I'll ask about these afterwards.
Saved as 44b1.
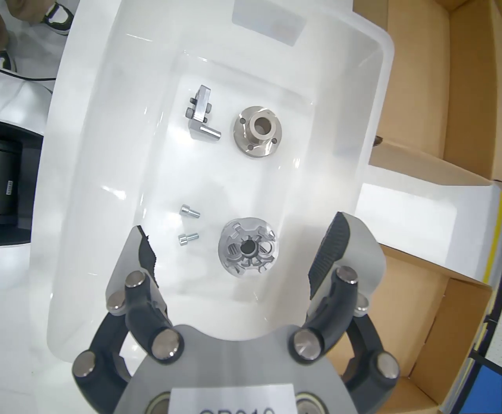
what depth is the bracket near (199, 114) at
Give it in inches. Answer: 7.6 in
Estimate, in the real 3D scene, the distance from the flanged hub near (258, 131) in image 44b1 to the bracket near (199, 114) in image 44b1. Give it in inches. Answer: 2.5 in
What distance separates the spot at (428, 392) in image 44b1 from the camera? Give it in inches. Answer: 10.3 in
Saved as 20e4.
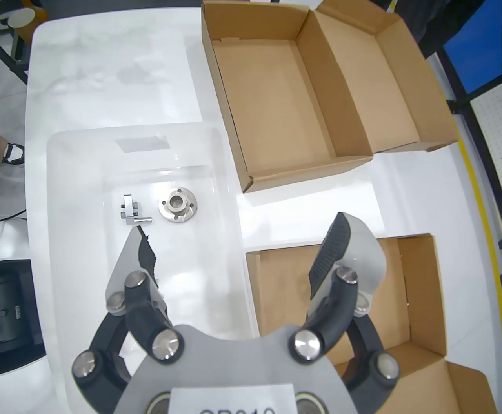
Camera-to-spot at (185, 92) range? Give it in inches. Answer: 12.7 in
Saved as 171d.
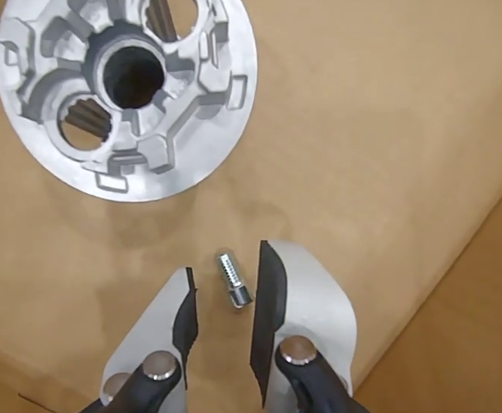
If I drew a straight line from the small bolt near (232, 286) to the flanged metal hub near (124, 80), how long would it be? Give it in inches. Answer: 3.3 in
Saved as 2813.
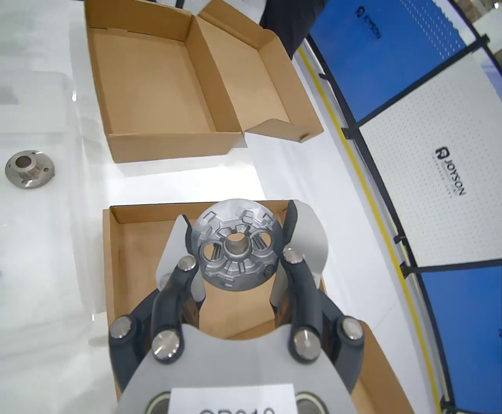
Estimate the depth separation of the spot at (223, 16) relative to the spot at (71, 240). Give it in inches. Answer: 6.6 in
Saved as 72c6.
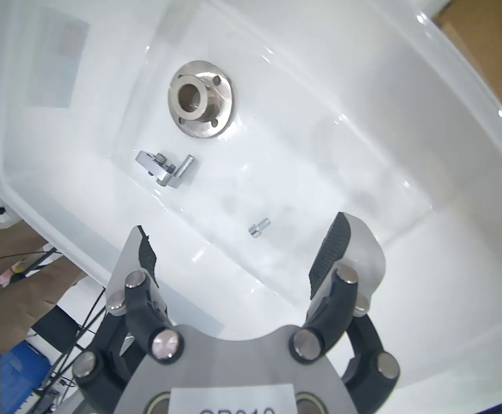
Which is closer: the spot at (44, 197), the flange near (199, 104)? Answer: the flange near (199, 104)
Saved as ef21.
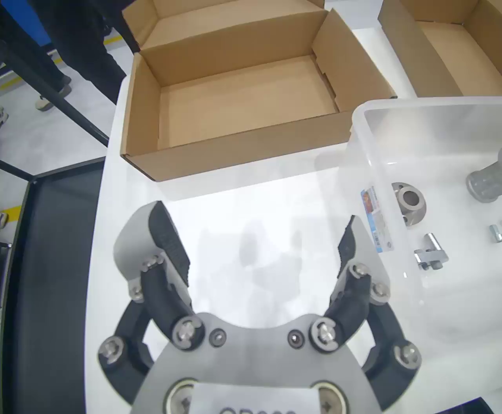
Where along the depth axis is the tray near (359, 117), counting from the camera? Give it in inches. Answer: 6.4 in
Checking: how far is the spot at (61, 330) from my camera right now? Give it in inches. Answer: 16.3 in
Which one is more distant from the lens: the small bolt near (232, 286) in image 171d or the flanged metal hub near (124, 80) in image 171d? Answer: the small bolt
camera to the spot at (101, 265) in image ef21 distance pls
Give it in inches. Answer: 9.3 in
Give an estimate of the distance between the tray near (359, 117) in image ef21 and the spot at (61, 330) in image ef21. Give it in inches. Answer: 28.1 in
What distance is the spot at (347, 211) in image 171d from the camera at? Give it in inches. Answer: 5.7 in
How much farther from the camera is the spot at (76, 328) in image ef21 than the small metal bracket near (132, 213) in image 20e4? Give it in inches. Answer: 5.6 in
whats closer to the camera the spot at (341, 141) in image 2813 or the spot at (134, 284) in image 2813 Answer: the spot at (134, 284) in image 2813
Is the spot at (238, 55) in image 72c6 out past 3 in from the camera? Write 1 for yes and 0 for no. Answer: 1
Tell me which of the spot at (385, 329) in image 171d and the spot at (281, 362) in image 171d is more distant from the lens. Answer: the spot at (385, 329) in image 171d
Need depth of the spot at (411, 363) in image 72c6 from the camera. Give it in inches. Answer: 8.6 in
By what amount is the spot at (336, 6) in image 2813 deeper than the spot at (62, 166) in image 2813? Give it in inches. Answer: 49.2 in
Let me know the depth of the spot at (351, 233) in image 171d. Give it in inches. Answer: 5.7 in
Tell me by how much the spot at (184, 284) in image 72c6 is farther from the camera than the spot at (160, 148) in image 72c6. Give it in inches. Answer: 2.5 in
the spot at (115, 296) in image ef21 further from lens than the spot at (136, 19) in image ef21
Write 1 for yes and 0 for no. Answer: 0
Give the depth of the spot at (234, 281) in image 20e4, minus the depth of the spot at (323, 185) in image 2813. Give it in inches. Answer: -44.4 in
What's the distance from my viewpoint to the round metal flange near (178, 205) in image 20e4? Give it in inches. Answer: 11.3 in
